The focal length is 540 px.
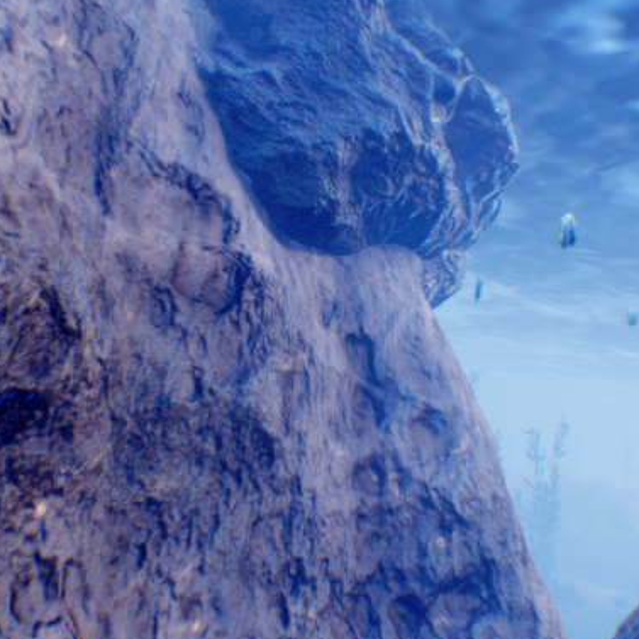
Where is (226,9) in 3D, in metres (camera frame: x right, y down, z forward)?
(-1.29, -4.31, 7.22)

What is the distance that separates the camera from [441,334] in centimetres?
784

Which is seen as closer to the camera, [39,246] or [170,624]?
[39,246]

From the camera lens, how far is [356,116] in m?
6.54

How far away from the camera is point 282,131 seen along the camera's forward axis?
20.5 ft

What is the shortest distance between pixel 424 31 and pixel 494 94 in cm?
157

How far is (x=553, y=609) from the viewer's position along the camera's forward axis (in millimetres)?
6453

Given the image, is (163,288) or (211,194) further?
(211,194)

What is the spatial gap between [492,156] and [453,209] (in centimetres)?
131

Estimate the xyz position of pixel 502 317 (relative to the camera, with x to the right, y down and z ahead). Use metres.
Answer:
(10.70, -0.23, 31.79)

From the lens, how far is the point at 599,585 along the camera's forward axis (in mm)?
27286

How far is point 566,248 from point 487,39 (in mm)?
11066

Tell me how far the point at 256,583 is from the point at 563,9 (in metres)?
8.89

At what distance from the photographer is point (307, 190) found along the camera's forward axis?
6.28 metres

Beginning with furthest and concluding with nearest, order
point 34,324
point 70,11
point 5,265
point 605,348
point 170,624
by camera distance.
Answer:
point 605,348 > point 70,11 > point 170,624 > point 34,324 > point 5,265

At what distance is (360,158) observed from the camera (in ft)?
21.6

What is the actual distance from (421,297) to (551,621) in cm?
425

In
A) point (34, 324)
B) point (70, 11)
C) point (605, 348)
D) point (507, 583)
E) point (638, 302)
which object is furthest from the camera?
point (605, 348)

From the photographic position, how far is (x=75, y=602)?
11.8 feet

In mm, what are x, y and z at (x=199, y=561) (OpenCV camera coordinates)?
(-956, 1906, 4448)

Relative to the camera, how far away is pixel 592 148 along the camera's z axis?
1185 centimetres

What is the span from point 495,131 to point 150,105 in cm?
582

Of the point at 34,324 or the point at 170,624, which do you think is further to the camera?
the point at 170,624
